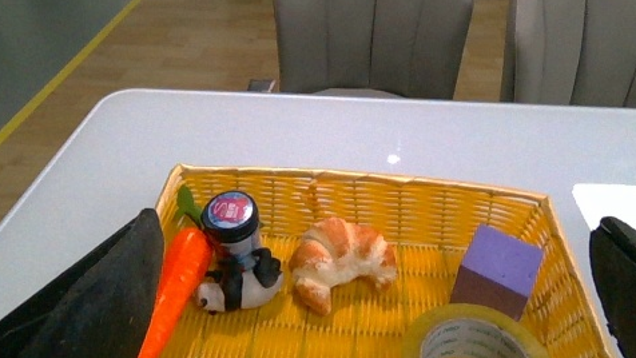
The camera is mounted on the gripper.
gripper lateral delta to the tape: 96mm right
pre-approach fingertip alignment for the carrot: 124mm left / 261mm down
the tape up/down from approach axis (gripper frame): 283mm down
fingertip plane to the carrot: 250mm
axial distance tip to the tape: 200mm
